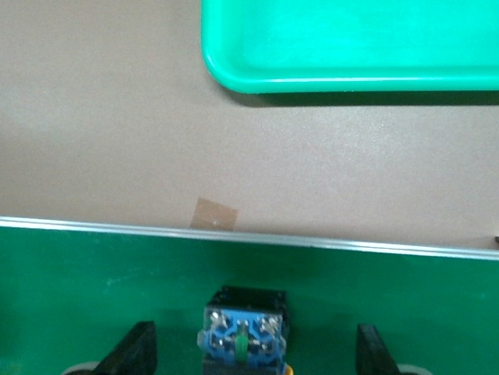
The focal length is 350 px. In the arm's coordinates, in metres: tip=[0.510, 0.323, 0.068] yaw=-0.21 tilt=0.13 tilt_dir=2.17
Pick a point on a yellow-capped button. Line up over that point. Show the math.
Yellow-capped button: pixel (242, 349)
Going straight down, the gripper lands at: (259, 333)
Gap right in the picture ≈ -0.002 m
Gap up in the picture ≈ 0.005 m (as if seen from straight overhead; perspective puts the point's pixel below the landing spot)
Picture right, in the arm's axes = (cos(yaw), sin(yaw)) = (cos(-0.21), sin(-0.21)) = (0.978, -0.208)
Picture up, in the arm's axes = (-sin(yaw), cos(yaw)) = (0.208, 0.978)
Move = gap right · picture right + gap up · picture up = -0.002 · (0.978, -0.208) + 0.005 · (0.208, 0.978) = (-0.001, 0.005) m
Target = tip + move = (0.510, 0.323) + (-0.001, 0.005) = (0.509, 0.328) m
Distance to move = √((-0.001)² + 0.005²) = 0.005 m
Lined up to begin with (within 0.02 m)? 0.005 < 0.02, so yes
